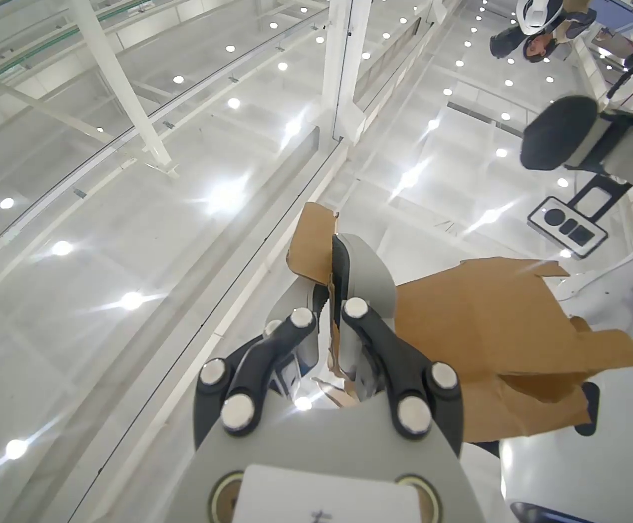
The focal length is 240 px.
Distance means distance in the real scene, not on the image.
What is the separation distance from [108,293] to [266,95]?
4199 mm

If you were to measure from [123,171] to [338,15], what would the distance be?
4.012 meters

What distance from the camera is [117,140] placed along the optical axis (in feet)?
10.937

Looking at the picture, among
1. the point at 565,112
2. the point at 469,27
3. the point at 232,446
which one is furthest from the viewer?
the point at 469,27

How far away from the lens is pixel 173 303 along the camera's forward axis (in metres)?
3.250

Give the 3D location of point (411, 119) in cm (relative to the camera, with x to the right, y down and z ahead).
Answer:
(190.5, -280.8, 453.6)

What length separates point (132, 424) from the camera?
2760mm

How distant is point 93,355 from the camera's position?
286.3 cm

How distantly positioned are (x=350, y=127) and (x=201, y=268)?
3414 millimetres

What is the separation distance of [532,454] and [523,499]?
6.8 centimetres

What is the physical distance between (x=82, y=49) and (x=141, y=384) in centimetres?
478.4

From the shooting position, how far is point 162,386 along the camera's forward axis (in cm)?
291.2

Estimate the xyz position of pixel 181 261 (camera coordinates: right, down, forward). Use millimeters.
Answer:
(-1858, 8, 3335)

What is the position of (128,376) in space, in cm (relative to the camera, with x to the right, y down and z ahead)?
(-236.0, 145.7, 297.1)

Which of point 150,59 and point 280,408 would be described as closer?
point 280,408

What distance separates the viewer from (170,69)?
3960 millimetres

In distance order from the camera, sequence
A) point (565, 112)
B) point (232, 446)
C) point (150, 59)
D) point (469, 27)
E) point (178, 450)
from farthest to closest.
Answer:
1. point (469, 27)
2. point (150, 59)
3. point (178, 450)
4. point (565, 112)
5. point (232, 446)

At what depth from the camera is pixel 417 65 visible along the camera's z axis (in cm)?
496.2

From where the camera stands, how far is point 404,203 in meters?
4.020

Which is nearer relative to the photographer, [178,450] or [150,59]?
[178,450]

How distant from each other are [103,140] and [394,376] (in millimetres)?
4891

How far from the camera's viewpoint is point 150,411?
9.200 feet

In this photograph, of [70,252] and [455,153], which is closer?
[70,252]
